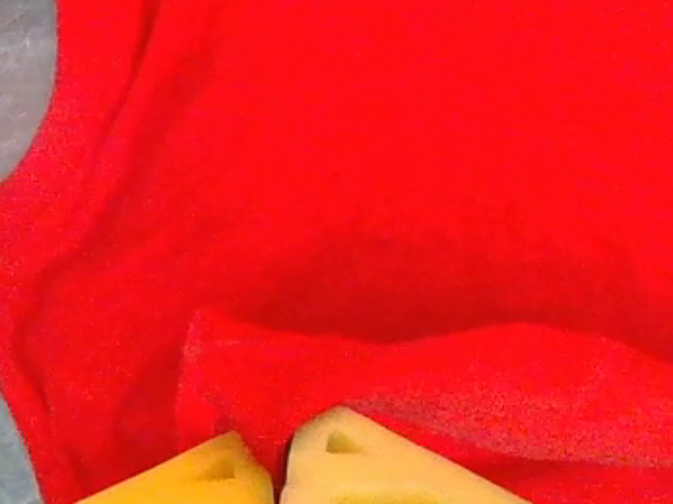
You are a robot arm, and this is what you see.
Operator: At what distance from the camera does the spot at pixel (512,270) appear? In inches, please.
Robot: Roughly 10.6 in
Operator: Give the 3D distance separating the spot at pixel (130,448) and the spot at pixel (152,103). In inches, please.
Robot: Roughly 4.6 in
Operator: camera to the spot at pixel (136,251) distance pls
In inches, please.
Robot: Roughly 10.2 in
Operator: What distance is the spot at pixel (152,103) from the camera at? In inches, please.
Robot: Roughly 10.0 in
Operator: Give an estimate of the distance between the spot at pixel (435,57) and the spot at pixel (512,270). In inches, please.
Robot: Roughly 3.1 in
